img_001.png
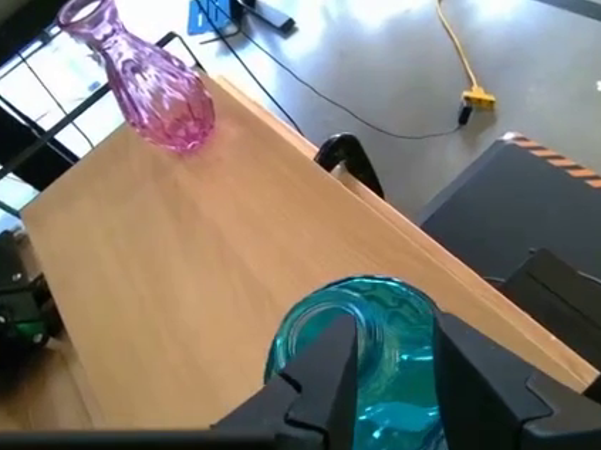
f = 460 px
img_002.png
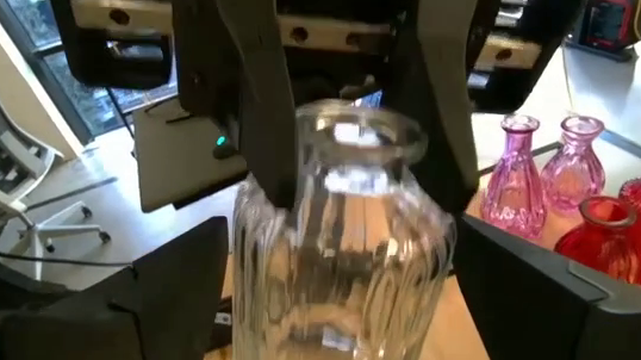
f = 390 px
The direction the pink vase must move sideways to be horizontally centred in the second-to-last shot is right.
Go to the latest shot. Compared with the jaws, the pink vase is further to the right in the image.
